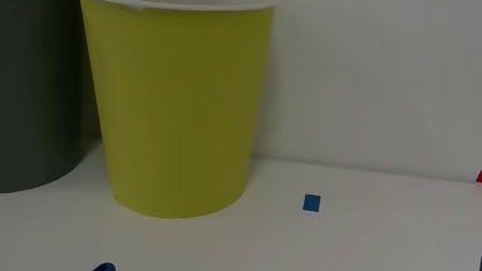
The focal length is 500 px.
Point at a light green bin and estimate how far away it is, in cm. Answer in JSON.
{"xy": [176, 97], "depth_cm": 46.5}
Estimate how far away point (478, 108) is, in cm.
60.2
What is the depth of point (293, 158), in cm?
67.6
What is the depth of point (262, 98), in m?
0.647
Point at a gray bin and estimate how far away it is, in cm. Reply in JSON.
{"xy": [33, 78], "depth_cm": 51.3}
